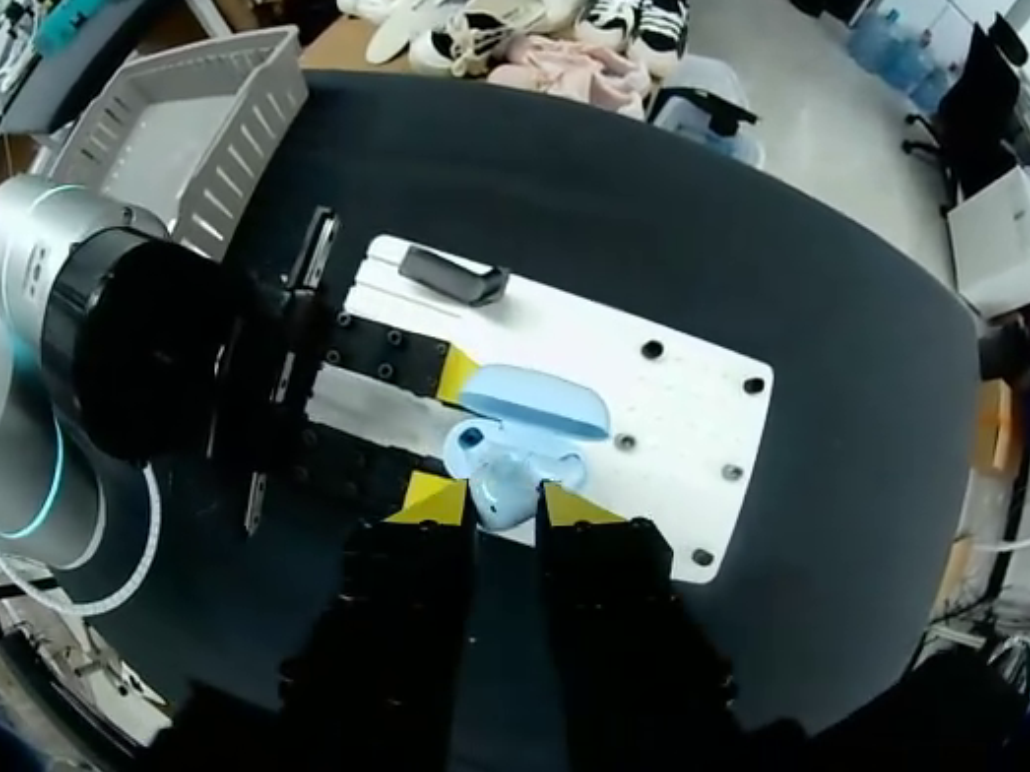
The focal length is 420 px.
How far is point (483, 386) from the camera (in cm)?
12.3
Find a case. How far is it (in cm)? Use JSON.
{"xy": [528, 408], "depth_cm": 12.1}
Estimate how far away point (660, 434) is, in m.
0.245
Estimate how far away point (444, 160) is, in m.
0.301
